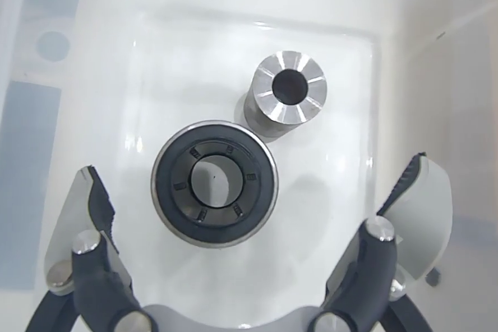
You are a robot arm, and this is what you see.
How broad is the bearing at (169, 185)? No need to be exact. Answer in a sentence.
Answer: Edge to edge, the bearing at (169, 185) spans 50 mm.
checking depth order, the bearing at (169, 185) or the metal sleeve at (287, 93) nearer the camera? Answer in a sentence.
Answer: In the comparison between the bearing at (169, 185) and the metal sleeve at (287, 93), the closer to the camera is the bearing.
